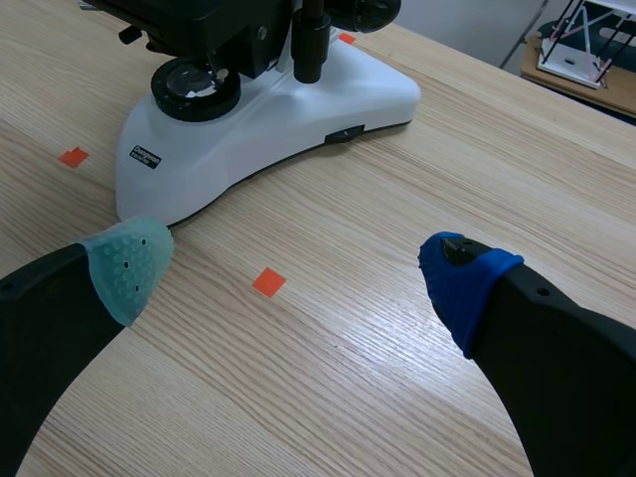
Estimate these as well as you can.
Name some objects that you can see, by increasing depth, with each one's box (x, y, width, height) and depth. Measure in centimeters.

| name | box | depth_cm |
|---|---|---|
| orange square sticker | [253, 267, 33, 31] | 30.4 |
| white microscope | [82, 0, 338, 226] | 30.8 |
| orange square sticker | [59, 147, 29, 21] | 34.4 |
| white metal stand | [538, 0, 98, 88] | 98.3 |

